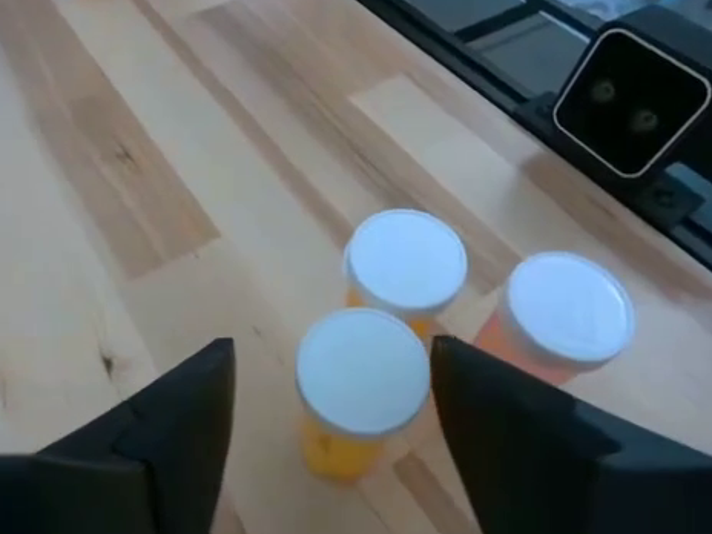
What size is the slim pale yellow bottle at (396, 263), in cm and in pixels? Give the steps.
True size ≈ 2.5 cm
Edge pixels: (350, 242), (457, 291)
Size in the image = √((457 - 350)² + (291 - 242)²) = 118 px
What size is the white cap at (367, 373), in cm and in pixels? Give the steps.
True size ≈ 2.5 cm
Edge pixels: (296, 373), (428, 373)
Size in the image = 428 - 296 = 132 px
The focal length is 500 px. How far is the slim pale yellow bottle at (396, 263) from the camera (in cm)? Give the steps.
Distance = focal length × true size / size in the image = 500 × 2.5 / 118 = 10.6 cm
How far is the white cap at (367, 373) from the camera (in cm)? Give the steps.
Distance = focal length × true size / size in the image = 500 × 2.5 / 132 = 9.5 cm
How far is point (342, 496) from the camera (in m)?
0.139
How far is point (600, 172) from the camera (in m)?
0.198
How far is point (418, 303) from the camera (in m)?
0.104
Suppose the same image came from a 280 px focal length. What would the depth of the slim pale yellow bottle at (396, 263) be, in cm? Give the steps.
Distance = focal length × true size / size in the image = 280 × 2.5 / 118 = 5.9 cm
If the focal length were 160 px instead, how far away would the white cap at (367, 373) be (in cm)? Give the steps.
Distance = focal length × true size / size in the image = 160 × 2.5 / 132 = 3.0 cm
